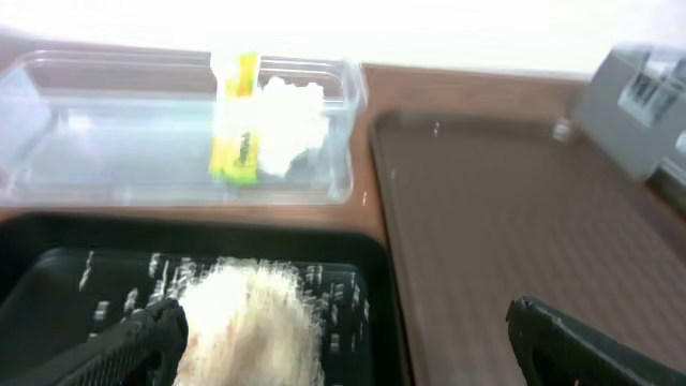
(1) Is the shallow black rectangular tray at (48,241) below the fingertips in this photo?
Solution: No.
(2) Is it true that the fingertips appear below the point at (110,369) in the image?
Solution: No.
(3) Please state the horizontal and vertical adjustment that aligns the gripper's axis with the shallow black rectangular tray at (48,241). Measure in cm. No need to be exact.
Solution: Move 22 centimetres left and 7 centimetres down.
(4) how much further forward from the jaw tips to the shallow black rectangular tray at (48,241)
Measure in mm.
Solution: It's 143 millimetres.
